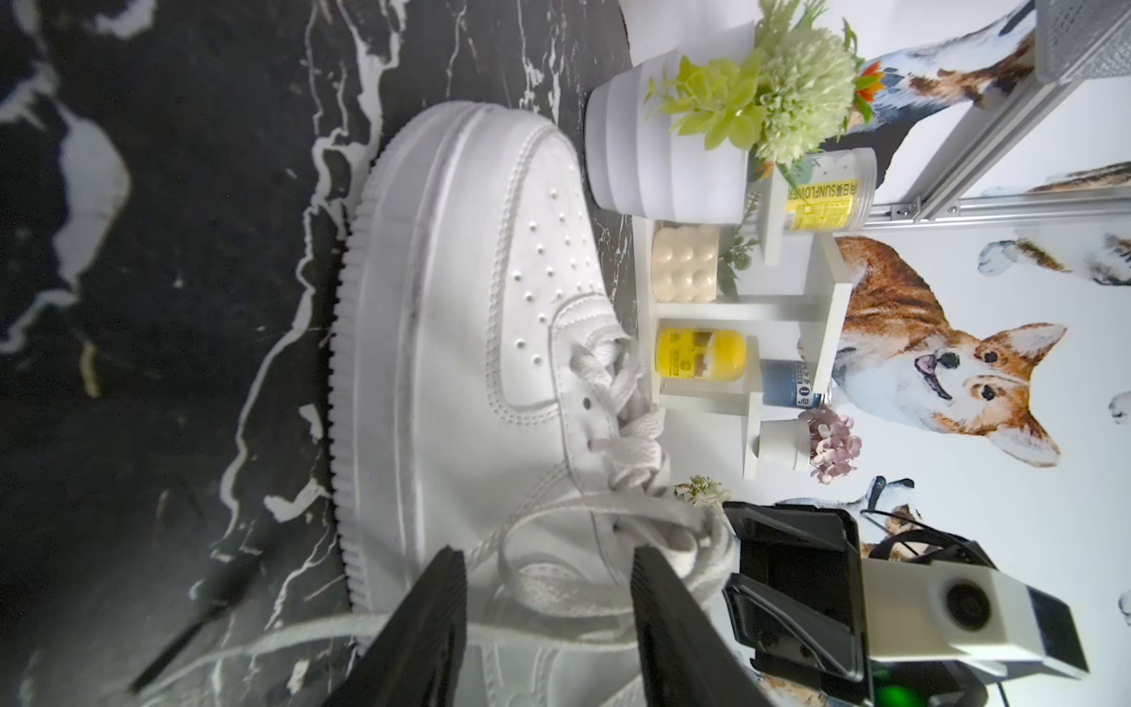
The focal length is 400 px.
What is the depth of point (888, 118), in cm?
52.1
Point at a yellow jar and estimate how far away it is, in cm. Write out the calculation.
Pixel: (701, 360)
Edges: (655, 352), (746, 357)
Span in the image = sqrt((746 - 655)^2 + (357 - 352)^2) = 91 px
Real span: about 12.4 cm
Depth = focal length * real span / span in the image = 400 * 12.4 / 91 = 54.5 cm
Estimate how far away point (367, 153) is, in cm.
12.4
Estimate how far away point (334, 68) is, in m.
0.112
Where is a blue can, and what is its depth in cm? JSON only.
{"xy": [789, 385], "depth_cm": 54.3}
